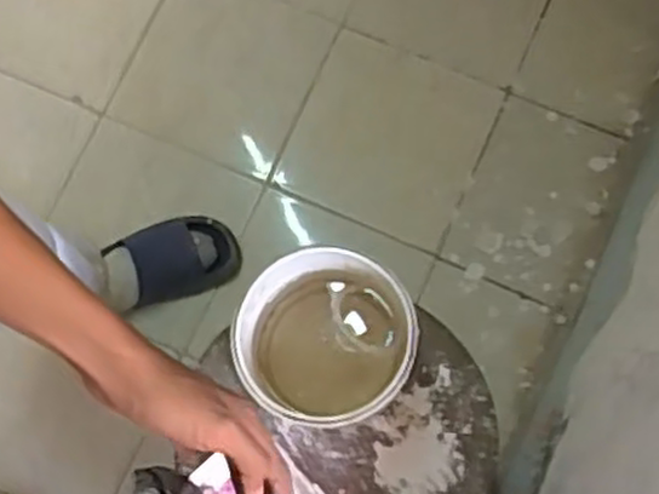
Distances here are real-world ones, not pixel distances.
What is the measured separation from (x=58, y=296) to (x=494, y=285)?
3.286 feet

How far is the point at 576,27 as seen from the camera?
4.843 ft

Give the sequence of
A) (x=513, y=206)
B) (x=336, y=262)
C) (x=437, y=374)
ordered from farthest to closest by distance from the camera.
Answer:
(x=513, y=206), (x=437, y=374), (x=336, y=262)

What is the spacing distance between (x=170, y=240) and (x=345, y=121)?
0.35 m

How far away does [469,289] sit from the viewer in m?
1.39

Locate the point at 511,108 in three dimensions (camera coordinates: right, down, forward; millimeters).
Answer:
(299, -228, 1441)

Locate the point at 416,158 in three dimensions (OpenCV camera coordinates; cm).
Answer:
(14.1, -14.5, 143.4)

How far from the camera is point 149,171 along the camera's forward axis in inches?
57.09

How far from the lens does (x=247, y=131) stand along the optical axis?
1.45 metres

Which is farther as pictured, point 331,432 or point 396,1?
point 396,1

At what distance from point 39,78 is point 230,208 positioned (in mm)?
393

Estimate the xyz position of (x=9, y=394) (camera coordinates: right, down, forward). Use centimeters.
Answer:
(-48.1, 22.1, 133.1)

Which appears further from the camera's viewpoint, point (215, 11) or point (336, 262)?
point (215, 11)

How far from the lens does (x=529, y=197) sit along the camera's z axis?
1.41 meters

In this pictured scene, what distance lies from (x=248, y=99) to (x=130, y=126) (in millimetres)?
201

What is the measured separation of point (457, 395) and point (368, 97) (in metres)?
0.69

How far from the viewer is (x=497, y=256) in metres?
1.40

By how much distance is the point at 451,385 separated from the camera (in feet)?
2.98

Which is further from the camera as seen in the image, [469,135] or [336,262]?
[469,135]

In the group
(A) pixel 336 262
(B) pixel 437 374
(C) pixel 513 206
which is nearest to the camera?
(A) pixel 336 262

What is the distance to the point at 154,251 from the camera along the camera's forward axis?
135.2cm

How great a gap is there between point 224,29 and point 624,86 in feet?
2.22

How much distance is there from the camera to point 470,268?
139.7 centimetres
